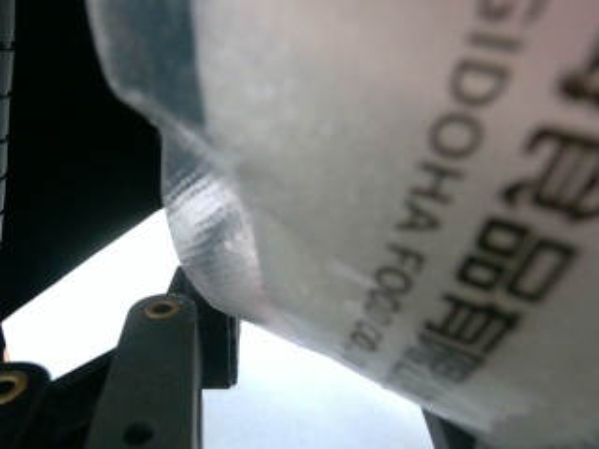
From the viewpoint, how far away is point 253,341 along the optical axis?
0.275 meters

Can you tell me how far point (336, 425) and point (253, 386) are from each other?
0.057 meters

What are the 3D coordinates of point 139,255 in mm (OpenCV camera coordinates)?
(-154, 30, 378)

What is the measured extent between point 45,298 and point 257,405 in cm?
25.7

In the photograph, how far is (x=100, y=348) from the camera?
0.307m

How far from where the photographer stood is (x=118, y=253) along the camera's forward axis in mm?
390

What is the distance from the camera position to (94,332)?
0.322 m

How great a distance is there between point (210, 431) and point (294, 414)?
0.172 feet

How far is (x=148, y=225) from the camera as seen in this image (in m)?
0.409

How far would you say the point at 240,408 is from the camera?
24.3 cm

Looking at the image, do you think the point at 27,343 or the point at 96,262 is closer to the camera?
the point at 27,343

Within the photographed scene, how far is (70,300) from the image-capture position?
35.8cm

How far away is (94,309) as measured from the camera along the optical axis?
339mm

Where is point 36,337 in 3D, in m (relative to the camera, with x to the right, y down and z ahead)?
(-0.233, 0.100, 0.337)
